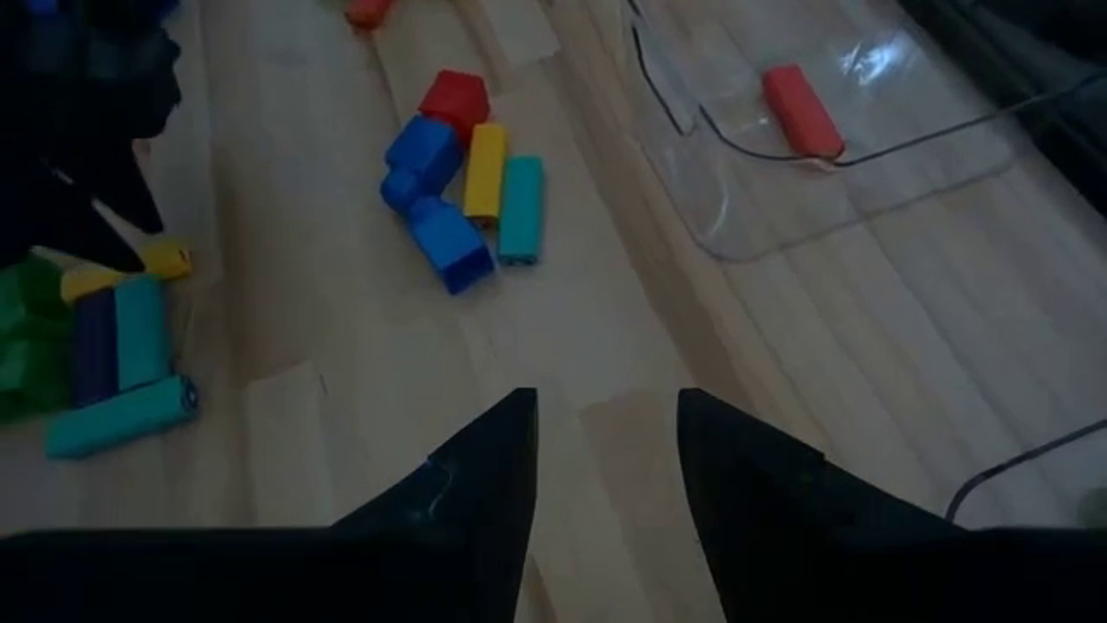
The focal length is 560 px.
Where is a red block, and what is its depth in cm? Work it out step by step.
Location: (455, 104)
Opposite edges: (434, 83), (486, 120)
Apparent span = sqrt((486 - 434)**2 + (120 - 83)**2) = 64 px
Actual span ~ 4.2 cm
Distance = focal length * actual span / apparent span = 560 * 4.2 / 64 = 36.8 cm
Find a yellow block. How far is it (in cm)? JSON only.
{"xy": [490, 132], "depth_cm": 37.9}
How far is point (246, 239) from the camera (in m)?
0.377
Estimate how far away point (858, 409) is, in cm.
29.9
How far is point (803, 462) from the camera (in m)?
0.073
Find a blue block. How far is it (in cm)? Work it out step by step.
Location: (424, 156)
Opposite edges: (389, 205), (449, 125)
Apparent span = sqrt((449 - 389)**2 + (205 - 125)**2) = 100 px
Actual span ~ 6.5 cm
Distance = focal length * actual span / apparent span = 560 * 6.5 / 100 = 36.4 cm
